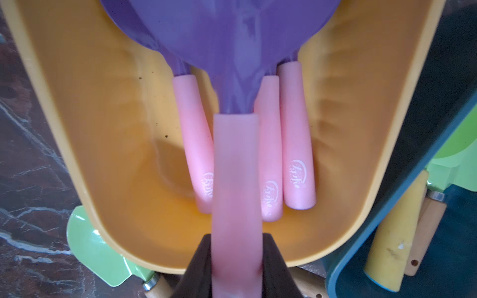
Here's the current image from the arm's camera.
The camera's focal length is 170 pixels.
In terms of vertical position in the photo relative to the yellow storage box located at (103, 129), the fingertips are further down.
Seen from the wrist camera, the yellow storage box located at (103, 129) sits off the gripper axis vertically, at 5.4 cm up.
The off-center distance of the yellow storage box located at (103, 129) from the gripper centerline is 7.6 cm left.
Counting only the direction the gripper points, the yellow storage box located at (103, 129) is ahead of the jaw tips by 2.7 cm.
